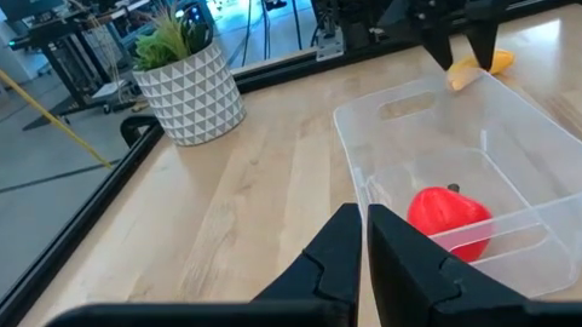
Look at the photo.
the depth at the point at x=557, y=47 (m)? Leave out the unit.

0.471

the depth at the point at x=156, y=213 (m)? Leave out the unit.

0.467

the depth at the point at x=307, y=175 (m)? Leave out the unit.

0.426

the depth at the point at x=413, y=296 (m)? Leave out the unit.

0.066

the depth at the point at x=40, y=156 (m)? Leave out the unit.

3.393

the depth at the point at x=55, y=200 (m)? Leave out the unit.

2.592

